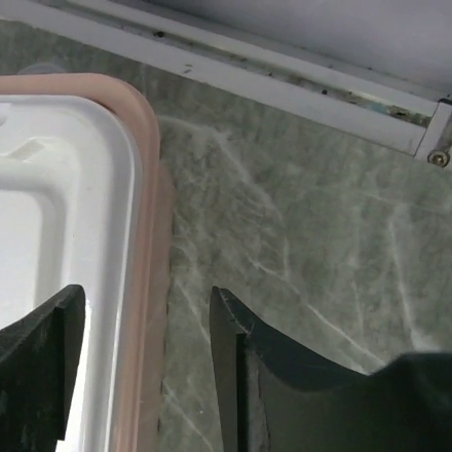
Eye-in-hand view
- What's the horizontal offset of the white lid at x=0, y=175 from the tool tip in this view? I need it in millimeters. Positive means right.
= -63
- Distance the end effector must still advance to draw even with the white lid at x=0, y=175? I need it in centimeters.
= 5.9
